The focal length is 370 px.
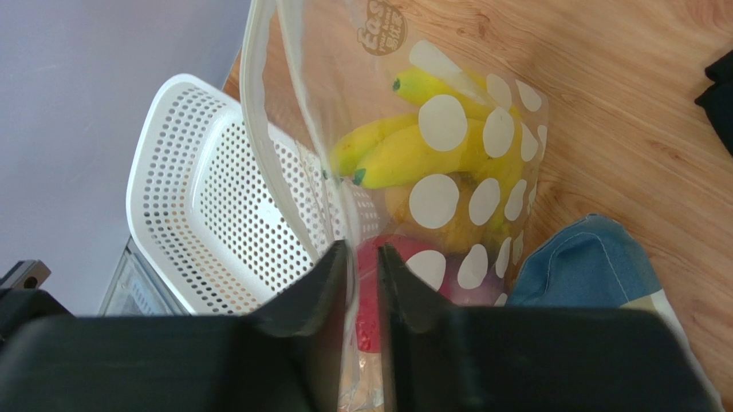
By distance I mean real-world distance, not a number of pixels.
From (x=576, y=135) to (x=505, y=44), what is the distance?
0.337ft

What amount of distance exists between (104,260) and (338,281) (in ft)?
2.339

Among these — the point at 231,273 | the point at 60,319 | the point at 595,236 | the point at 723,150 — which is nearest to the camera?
the point at 60,319

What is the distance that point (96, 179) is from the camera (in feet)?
1.800

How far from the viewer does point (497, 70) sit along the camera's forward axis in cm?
33.3

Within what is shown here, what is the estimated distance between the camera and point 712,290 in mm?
260

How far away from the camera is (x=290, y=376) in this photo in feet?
0.174

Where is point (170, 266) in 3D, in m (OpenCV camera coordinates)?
(-0.247, 0.080, 0.475)

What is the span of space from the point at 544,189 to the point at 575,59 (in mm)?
109

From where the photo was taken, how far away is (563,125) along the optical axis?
30.7cm

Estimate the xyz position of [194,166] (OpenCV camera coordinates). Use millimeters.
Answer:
(-246, -56, 540)

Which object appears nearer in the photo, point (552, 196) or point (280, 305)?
point (280, 305)

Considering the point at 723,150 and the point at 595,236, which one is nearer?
the point at 595,236

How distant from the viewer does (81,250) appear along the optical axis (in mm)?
603

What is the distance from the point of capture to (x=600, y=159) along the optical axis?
293mm

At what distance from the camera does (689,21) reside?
0.866 ft

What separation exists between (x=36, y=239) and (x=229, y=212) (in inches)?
11.79
